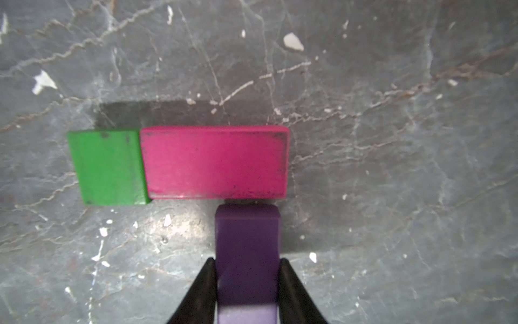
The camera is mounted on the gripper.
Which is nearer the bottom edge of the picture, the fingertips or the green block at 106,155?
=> the fingertips
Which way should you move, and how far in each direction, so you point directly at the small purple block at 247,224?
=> 0.2 cm left; 2.9 cm up
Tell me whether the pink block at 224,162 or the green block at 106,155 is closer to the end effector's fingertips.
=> the pink block
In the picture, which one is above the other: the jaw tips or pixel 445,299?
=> the jaw tips
